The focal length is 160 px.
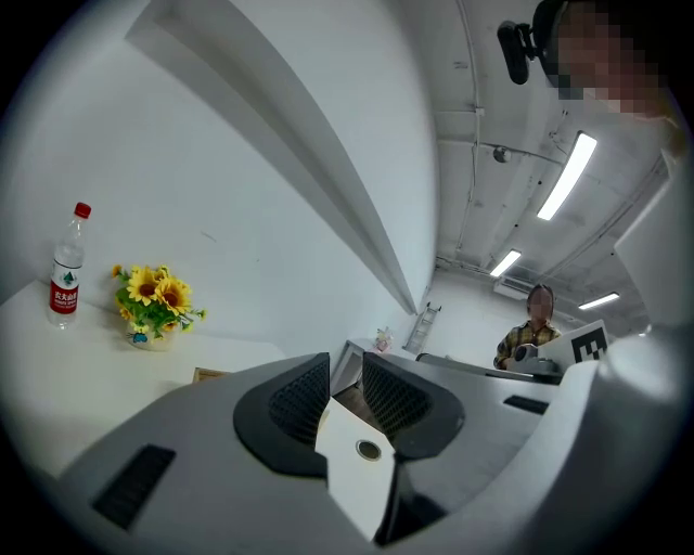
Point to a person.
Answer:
(532, 326)

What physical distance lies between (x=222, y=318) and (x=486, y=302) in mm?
5368

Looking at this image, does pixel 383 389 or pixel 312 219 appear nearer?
pixel 383 389

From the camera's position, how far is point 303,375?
0.272ft

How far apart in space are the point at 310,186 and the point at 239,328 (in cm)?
59.1

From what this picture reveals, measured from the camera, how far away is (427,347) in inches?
156.22

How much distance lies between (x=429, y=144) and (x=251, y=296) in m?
1.889

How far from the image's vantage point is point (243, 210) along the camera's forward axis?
16.42 inches

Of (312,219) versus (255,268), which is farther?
(312,219)

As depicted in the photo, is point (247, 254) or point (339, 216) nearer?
point (247, 254)

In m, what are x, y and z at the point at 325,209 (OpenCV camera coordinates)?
(-0.087, -0.292, 0.684)

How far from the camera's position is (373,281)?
1.364 meters

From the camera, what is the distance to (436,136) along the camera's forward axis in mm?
1381

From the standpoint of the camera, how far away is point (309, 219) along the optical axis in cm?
63.2

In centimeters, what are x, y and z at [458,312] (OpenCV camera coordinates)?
(307.3, 99.9, 393.0)

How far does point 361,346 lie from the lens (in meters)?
1.284

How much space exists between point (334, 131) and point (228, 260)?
497mm

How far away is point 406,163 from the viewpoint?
33.88 inches
